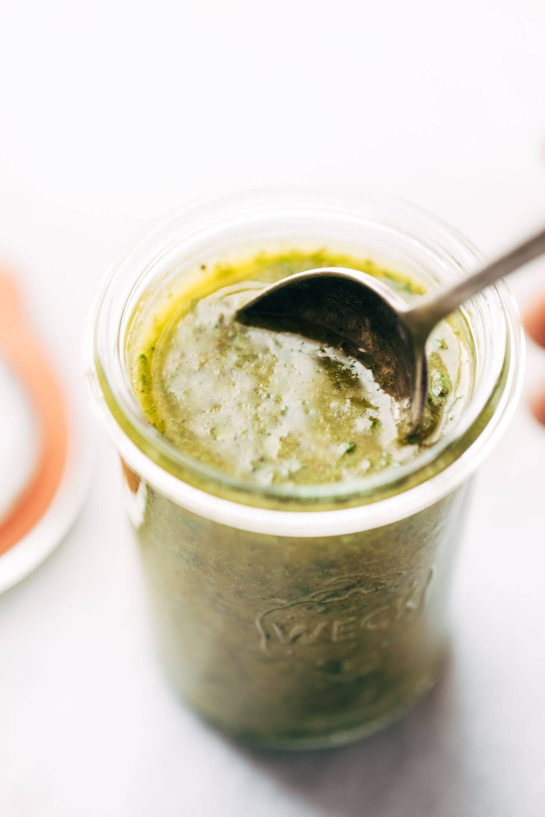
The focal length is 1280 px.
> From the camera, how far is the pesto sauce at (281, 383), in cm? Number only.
20.8
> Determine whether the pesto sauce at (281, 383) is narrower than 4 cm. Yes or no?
No.
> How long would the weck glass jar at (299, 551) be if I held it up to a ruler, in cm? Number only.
9.2
